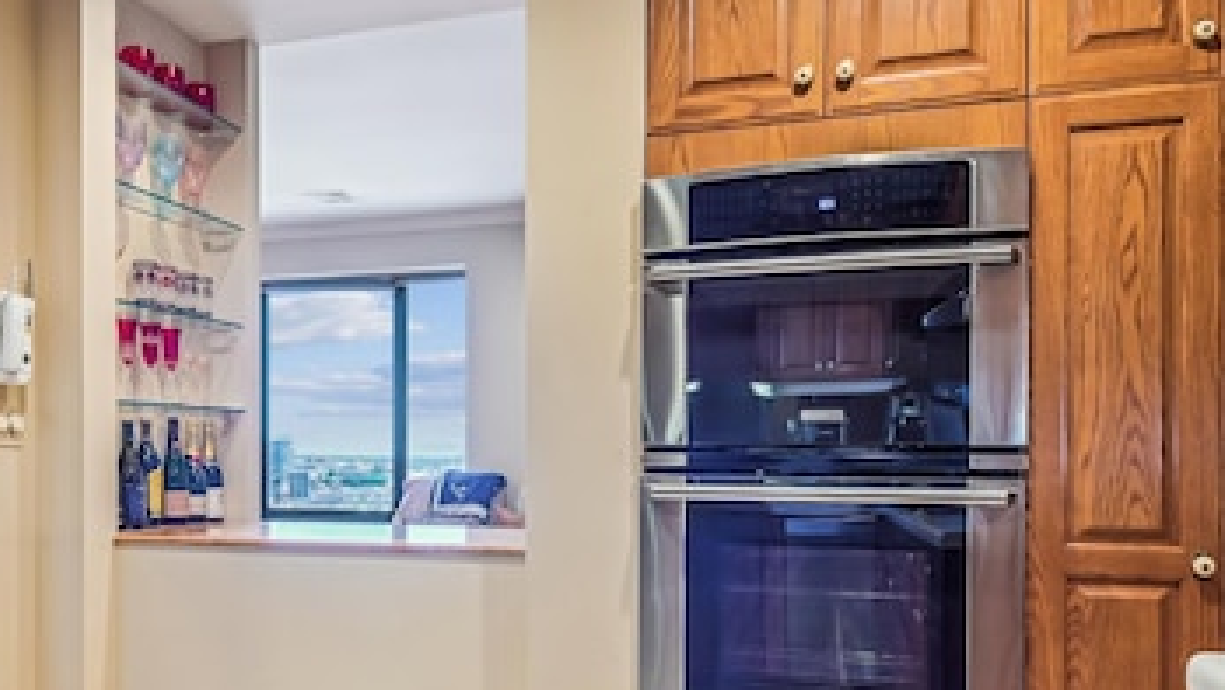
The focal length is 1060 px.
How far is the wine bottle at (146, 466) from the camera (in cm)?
300.9
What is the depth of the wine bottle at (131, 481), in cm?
291.6
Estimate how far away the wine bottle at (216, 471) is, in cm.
338.5
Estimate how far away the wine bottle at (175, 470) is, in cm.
315.3
